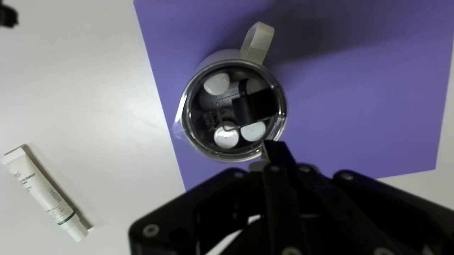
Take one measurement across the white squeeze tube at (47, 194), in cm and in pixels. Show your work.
Real size ≈ 14.4 cm
Edge pixels: (9, 152), (86, 236)
Apparent size = √((86 - 9)² + (236 - 152)²) = 114 px
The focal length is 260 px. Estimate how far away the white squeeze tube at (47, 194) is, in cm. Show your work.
Distance = focal length · real size / apparent size = 260 · 14.4 / 114 = 32.8 cm
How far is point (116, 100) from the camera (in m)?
0.301
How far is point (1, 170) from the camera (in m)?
0.331
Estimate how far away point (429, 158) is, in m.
0.333
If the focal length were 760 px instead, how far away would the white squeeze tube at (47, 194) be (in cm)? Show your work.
Distance = focal length · real size / apparent size = 760 · 14.4 / 114 = 96.0 cm
